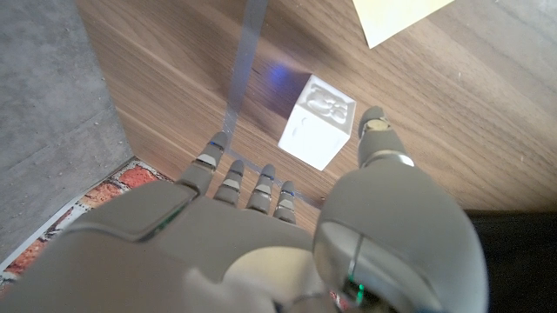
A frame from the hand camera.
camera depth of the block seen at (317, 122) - 16.4 cm
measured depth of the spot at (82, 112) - 32.4 cm
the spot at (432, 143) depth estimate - 19.5 cm
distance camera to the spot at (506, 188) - 19.8 cm
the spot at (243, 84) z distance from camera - 23.0 cm
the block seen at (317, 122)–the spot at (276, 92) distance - 8.0 cm
